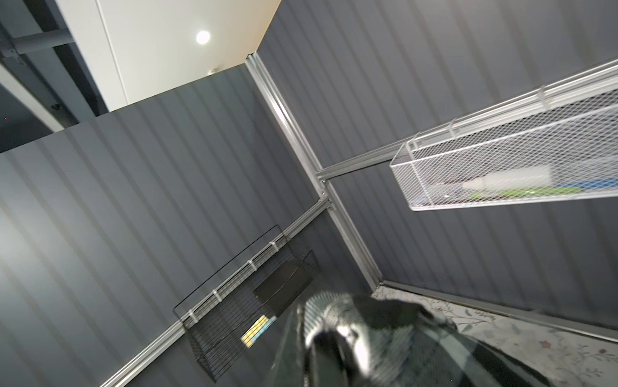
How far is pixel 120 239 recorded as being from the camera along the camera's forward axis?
659 mm

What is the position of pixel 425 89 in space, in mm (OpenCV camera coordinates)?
(246, -206, 520)

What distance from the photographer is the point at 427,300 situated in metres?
0.788

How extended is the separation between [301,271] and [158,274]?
392mm

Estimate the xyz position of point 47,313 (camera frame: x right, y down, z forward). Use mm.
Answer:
(-592, 252, 582)

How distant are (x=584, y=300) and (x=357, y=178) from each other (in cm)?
55.8

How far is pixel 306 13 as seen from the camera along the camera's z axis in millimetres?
640

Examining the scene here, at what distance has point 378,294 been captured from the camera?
0.932 meters

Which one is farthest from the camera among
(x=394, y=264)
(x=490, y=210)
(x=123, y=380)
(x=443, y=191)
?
(x=394, y=264)

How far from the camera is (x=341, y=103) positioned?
70.8 centimetres

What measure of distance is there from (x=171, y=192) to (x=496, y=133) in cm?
79.3

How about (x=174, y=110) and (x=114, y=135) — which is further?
(x=174, y=110)

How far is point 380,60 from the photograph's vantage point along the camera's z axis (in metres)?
0.559

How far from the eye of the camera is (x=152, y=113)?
72.5 centimetres

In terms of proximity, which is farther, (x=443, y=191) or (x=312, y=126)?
(x=312, y=126)

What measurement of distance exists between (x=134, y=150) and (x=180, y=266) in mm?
327

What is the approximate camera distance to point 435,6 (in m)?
0.431

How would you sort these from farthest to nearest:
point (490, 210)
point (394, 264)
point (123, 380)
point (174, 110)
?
point (394, 264)
point (174, 110)
point (123, 380)
point (490, 210)

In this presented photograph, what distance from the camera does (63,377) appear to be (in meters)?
0.583

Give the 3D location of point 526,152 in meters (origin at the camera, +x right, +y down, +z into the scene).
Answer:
(0.308, -0.055, 0.351)

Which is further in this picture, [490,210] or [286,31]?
[286,31]

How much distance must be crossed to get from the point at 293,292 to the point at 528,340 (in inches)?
21.31

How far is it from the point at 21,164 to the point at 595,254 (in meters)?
1.212
